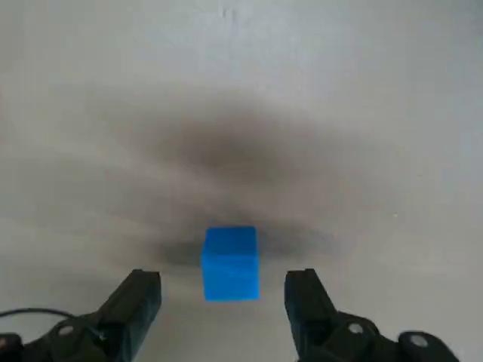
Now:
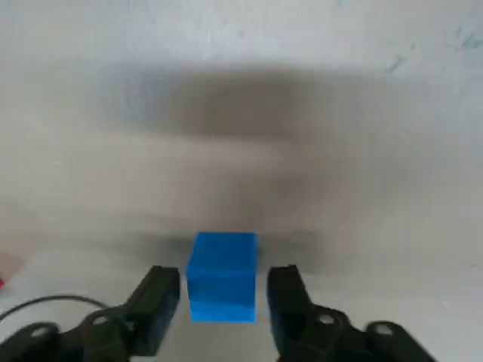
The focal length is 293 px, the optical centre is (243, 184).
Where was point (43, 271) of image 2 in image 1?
[8, 101]
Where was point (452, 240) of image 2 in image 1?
[414, 146]
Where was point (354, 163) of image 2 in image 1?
[345, 43]
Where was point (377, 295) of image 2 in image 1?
[340, 195]
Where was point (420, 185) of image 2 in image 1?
[397, 82]
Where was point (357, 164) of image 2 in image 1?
[348, 45]
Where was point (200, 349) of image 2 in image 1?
[155, 231]
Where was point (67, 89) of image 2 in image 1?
out of view
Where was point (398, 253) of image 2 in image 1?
[366, 151]
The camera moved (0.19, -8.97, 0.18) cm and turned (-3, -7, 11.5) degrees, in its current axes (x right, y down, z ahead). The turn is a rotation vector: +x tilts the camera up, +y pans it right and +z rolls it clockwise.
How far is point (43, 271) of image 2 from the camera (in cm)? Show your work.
In image 1: (8, 101)
Lens distortion: small
With the camera's turn undone = (8, 101) rotated by (3, 7, -11.5) degrees = (47, 134)
Disparity in y = 134 − 271 = -137 px
Pixels from centre = 134 − 184 = -50 px
Depth = (focal length × move down − pixels from centre × move ahead) / disparity = (293 × (-8.97) − (-50) × 0.18) / (-137) = (-2628.21 − (-9)) / (-137) = -2619.21 / (-137) = 19.1 cm
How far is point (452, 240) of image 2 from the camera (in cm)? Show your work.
In image 1: (414, 146)
Lens distortion: small
With the camera's turn undone = (414, 146) rotated by (3, 7, -11.5) degrees = (454, 86)
Disparity in y = 86 − 240 = -154 px
Pixels from centre = 86 − 184 = -98 px
Depth = (focal length × move down − pixels from centre × move ahead) / disparity = (293 × (-8.97) − (-98) × 0.18) / (-154) = (-2628.21 − (-17.64)) / (-154) = -2610.57 / (-154) = 17.0 cm
